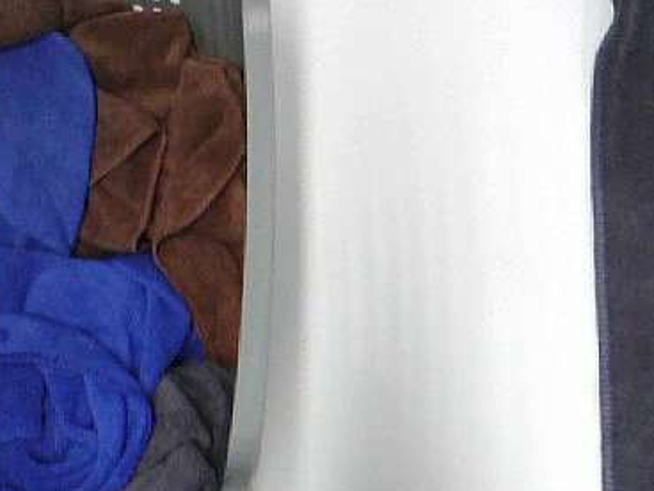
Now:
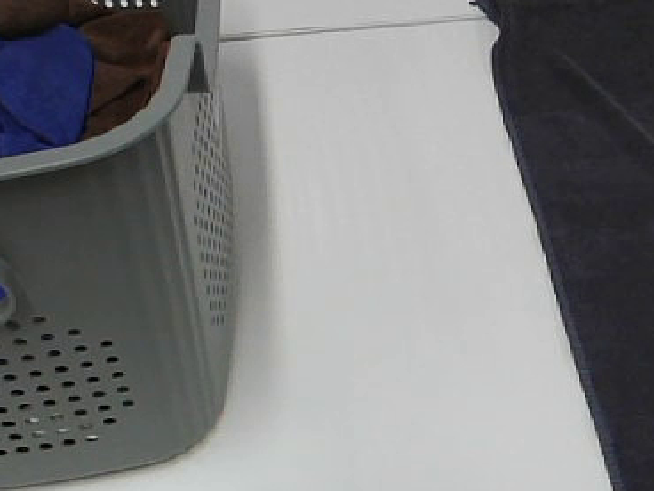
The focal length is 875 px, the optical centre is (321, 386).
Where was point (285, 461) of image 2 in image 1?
out of view
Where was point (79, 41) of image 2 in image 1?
[75, 65]
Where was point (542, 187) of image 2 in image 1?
[618, 312]
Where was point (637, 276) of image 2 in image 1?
out of view
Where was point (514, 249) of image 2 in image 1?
[571, 409]
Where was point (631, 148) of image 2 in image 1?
out of view
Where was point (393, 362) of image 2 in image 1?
out of view
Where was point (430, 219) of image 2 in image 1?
[484, 349]
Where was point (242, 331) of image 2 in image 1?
out of view
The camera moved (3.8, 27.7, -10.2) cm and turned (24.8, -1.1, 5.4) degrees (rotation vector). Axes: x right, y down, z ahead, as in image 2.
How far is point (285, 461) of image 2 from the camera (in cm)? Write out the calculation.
Match in image 1: out of view, so can't triangulate
Depth by eye ≈ 43.7 cm
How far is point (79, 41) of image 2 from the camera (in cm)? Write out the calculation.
Match in image 1: (75, 65)
Lens distortion: small
Corrected for the turn = (75, 65) rotated by (-24.8, 1.1, -5.4) degrees = (96, 479)
Parallax in y = 479 − 41 = 438 px
Pixels from centre = 479 − 386 = 93 px
Depth = (focal length × move down − pixels from centre × move ahead) ÷ parallax = (875 × 27.7 − 93 × (-10.2)) ÷ 438 = (24237.5 − (-948.6)) ÷ 438 = 25186.1 ÷ 438 = 57.5 cm
